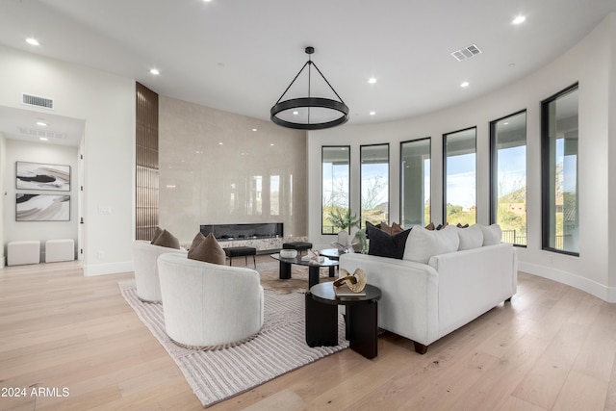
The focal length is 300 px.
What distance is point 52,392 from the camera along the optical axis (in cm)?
182

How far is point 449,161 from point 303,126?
4026 mm

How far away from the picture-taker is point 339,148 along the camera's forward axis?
834 cm

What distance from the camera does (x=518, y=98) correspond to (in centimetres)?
534

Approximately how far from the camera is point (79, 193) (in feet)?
20.8

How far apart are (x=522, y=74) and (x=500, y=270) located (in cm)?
381

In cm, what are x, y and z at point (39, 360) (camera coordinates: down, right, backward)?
(115, -199, -220)

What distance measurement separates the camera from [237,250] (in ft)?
16.9

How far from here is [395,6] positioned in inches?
131

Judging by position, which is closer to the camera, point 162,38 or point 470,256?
point 470,256

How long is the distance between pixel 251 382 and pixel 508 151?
6.06 m

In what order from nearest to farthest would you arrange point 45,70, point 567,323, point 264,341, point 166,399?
1. point 166,399
2. point 264,341
3. point 567,323
4. point 45,70

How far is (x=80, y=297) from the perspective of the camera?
3713mm

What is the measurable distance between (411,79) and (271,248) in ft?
16.2

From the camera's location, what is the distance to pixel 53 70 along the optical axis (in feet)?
15.0

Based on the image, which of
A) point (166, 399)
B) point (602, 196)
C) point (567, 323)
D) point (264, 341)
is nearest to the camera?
point (166, 399)

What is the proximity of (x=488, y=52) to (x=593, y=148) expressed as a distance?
6.31 feet

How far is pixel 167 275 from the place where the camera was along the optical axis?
232 cm

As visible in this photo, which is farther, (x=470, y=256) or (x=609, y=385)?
(x=470, y=256)

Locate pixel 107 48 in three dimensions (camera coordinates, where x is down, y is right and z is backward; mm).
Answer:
(-2275, -2911, -4281)

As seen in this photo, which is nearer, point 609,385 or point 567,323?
point 609,385

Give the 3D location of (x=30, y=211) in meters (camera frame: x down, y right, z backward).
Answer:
(0.12, -5.82, -6.18)

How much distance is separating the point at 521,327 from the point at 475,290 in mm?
585
